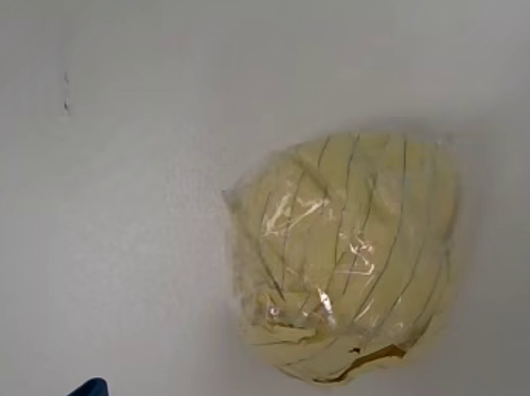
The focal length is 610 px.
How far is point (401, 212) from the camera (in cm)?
14.0
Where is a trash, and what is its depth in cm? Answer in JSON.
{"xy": [349, 254], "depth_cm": 13.8}
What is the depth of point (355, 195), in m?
0.14
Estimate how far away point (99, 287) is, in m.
0.20
